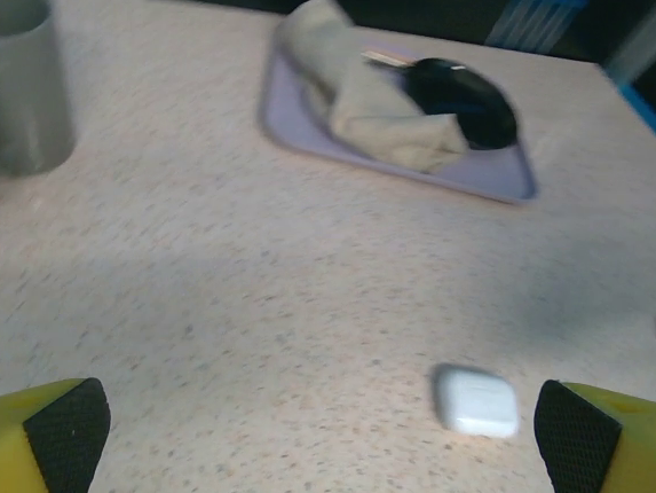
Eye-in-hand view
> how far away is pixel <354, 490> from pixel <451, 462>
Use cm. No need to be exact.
The distance is about 7 cm.
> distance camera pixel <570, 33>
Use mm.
Around 707 mm.
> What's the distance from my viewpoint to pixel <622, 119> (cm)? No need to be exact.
Close to 68 cm.
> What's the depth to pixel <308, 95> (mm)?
I'd say 459 mm.
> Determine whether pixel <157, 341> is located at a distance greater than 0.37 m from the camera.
no
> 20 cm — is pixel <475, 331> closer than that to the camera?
no
